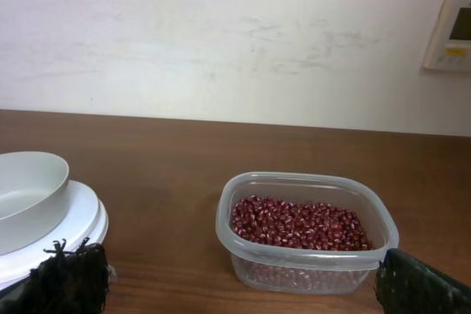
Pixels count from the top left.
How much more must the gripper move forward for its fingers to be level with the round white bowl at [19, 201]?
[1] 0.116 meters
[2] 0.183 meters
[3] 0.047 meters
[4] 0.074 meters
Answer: 2
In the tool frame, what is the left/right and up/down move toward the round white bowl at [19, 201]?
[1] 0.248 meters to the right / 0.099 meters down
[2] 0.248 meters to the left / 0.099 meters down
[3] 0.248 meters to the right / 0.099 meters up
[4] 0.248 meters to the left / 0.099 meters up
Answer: 2
